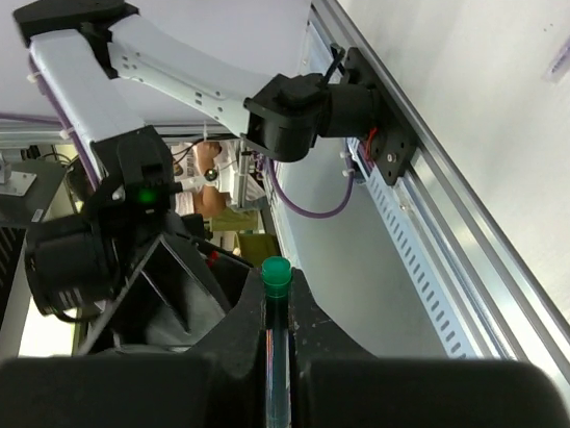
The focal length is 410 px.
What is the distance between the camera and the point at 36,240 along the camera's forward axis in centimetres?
29.9

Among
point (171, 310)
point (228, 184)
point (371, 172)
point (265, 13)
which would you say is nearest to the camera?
point (171, 310)

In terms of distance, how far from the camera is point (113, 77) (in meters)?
0.470

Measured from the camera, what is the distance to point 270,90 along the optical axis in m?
0.434

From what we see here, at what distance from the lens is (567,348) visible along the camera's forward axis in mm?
260

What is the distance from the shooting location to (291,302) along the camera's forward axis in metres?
0.106

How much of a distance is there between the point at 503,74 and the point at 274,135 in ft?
0.730

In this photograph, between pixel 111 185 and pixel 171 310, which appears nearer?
pixel 171 310

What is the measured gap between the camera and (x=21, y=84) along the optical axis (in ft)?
2.232

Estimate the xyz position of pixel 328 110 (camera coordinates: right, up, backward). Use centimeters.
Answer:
(4.8, 11.4, -45.0)

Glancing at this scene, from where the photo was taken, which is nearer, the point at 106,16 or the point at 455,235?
the point at 455,235

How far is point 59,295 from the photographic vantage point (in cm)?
29.0

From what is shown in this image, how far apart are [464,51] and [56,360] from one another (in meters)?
0.376

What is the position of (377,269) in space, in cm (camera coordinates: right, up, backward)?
(11.8, -7.0, -51.9)

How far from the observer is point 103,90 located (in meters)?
0.400

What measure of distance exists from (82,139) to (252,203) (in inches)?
53.14

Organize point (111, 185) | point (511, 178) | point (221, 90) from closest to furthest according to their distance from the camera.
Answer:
point (511, 178), point (111, 185), point (221, 90)

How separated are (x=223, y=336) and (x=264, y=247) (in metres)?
1.452

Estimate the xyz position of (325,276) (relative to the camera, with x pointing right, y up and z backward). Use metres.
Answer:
(0.071, -0.110, -0.717)

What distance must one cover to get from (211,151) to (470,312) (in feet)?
4.276

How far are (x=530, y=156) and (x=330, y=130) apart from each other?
0.739 feet

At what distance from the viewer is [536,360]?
0.284 metres

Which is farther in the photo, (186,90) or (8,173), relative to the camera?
(8,173)
